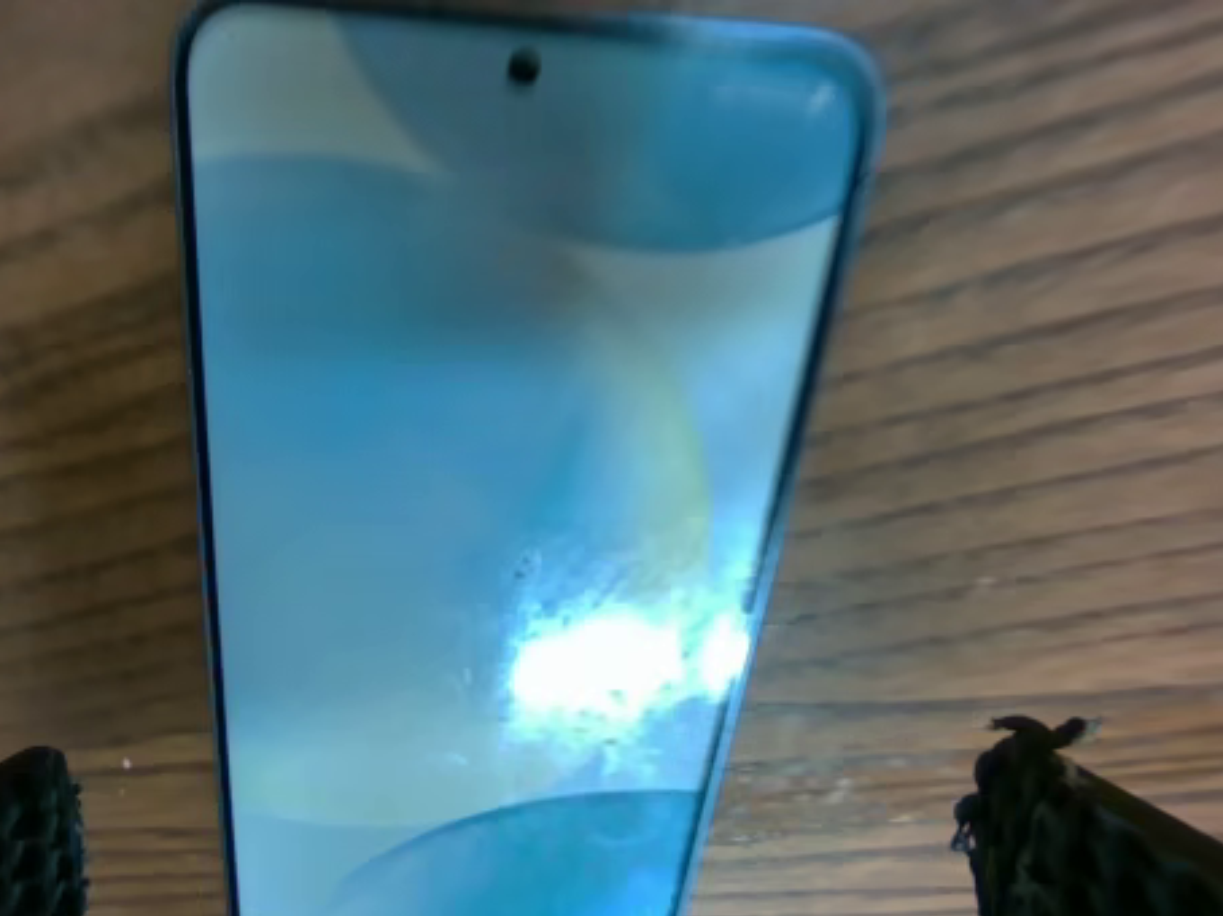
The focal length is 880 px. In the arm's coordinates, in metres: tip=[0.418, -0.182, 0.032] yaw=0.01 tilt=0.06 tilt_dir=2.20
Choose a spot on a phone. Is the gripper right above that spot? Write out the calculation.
Phone: pixel (518, 211)
Where the gripper would land: (501, 646)
Gap right in the image ≈ 0.002 m
Gap up in the image ≈ 0.059 m
Image right, in the arm's axes = (cos(yaw), sin(yaw)) = (cos(0.01), sin(0.01)) = (1.000, 0.010)
Image up, in the arm's axes = (-sin(yaw), cos(yaw)) = (-0.010, 1.000)
Move = gap right * image right + gap up * image up = 0.002 * (1.000, 0.010) + 0.059 * (-0.010, 1.000) = (0.001, 0.059) m
Goal = tip + move = (0.418, -0.182) + (0.001, 0.059) = (0.419, -0.123) m
Length of the move = sqrt(0.001^2 + 0.059^2) = 0.059 m
Lined up (within 0.02 m)? 0.059 >= 0.02, so no
